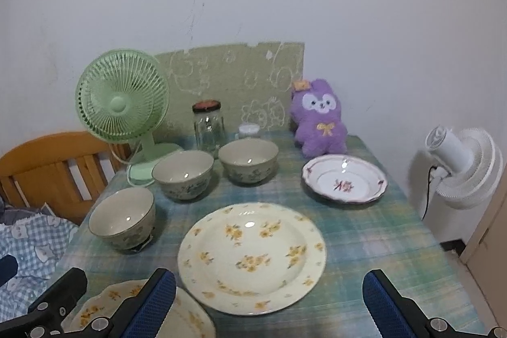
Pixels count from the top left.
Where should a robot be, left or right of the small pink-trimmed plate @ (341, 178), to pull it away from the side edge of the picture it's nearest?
left
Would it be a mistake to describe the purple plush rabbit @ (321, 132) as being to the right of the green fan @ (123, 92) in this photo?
no
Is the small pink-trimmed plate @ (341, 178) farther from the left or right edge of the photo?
left
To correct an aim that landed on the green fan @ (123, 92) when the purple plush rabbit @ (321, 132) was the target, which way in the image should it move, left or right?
right
